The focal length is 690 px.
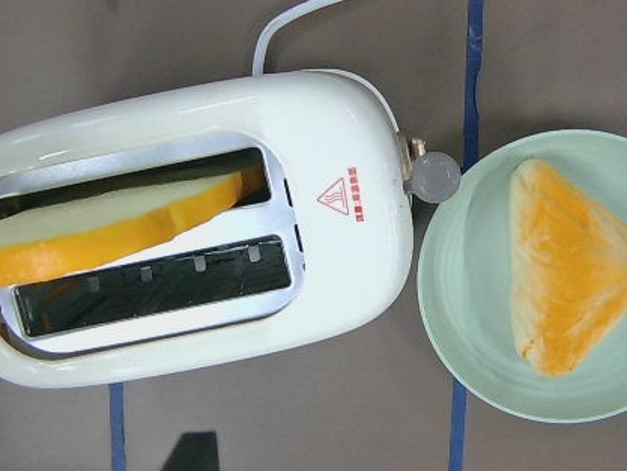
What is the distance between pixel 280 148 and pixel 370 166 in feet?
0.135

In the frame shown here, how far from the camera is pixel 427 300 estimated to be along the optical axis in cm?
46.1

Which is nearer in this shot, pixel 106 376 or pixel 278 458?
pixel 106 376

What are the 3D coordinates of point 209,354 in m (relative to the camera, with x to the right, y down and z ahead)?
(-0.048, 0.055, 0.337)

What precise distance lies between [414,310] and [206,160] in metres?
0.217

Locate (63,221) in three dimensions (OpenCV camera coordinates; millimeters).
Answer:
(-95, -6, 277)

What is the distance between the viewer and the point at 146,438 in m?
0.528

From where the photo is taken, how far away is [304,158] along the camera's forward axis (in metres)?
0.312

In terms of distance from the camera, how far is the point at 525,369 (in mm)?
478

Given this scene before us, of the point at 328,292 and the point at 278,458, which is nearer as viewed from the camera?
the point at 328,292

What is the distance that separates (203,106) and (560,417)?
322 millimetres

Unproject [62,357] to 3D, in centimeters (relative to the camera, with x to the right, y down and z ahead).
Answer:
(-11.9, 5.8, 35.0)

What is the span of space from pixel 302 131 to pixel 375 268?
0.071 meters

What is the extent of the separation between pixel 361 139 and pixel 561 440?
308mm

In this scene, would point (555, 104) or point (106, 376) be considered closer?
point (106, 376)

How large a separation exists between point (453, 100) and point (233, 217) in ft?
0.646

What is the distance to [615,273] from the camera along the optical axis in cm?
42.0

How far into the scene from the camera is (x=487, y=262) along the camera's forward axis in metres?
0.465

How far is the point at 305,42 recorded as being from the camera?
45.2cm

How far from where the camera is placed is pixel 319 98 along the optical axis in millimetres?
308

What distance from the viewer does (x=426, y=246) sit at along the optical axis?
454 mm

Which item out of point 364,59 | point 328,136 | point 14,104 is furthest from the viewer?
point 14,104

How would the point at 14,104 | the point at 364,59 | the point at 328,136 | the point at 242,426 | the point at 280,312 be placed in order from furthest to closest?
the point at 242,426 > the point at 14,104 > the point at 364,59 > the point at 280,312 > the point at 328,136
